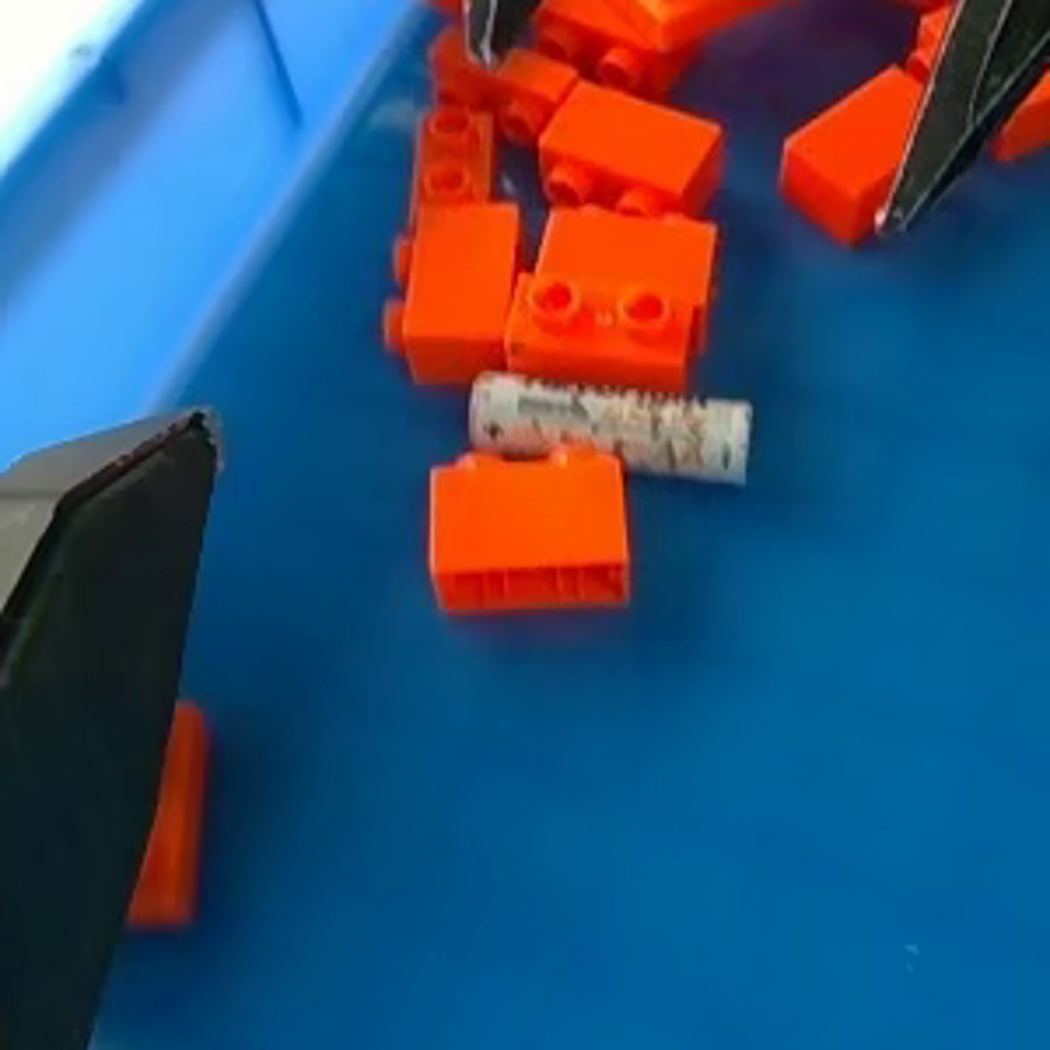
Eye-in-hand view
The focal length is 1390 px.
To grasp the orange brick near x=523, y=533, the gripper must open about 2.9 centimetres.
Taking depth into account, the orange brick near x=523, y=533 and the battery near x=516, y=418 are 2.1 centimetres apart.
